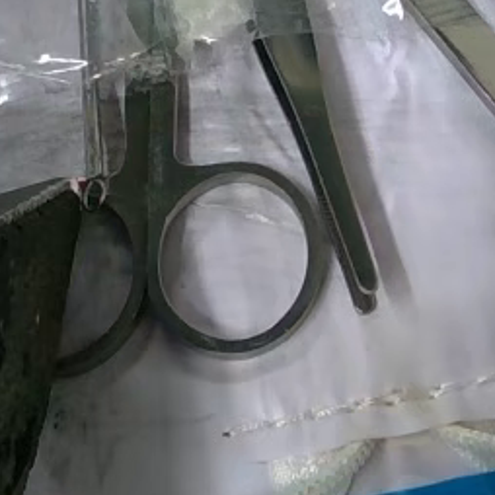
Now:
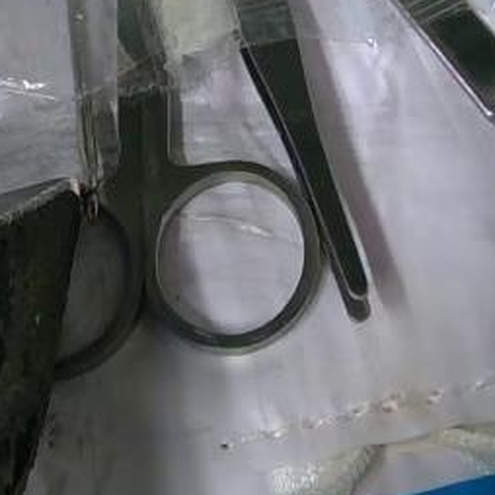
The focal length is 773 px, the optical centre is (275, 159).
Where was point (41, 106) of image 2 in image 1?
[52, 89]
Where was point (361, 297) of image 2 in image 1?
[369, 291]
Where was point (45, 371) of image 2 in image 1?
on the gripper
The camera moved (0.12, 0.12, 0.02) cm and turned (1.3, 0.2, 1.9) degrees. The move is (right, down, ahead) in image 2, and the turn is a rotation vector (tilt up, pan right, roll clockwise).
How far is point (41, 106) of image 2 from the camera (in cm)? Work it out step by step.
Same point in image 1: (52, 89)
Lens distortion: small
With the camera's turn undone = (52, 89) rotated by (-1.3, -0.2, -1.9) degrees = (48, 114)
Disparity in y = 114 - 106 = 8 px, too small to triangulate
Depth ≈ 11.1 cm
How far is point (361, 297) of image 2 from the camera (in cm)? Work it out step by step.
Same point in image 1: (369, 291)
Lens distortion: small
With the camera's turn undone = (369, 291) rotated by (-1.3, -0.2, -1.9) degrees = (371, 306)
Disparity in x = 371 - 361 = 10 px
Pixels from centre = 371 - 275 = 96 px
Depth = (focal length · move right - pixels from centre · move ahead) / disparity = (773 · 0.12 - 96 · 0.02) / 10 = (92.76 - 1.92) / 10 = 90.84 / 10 = 9.1 cm
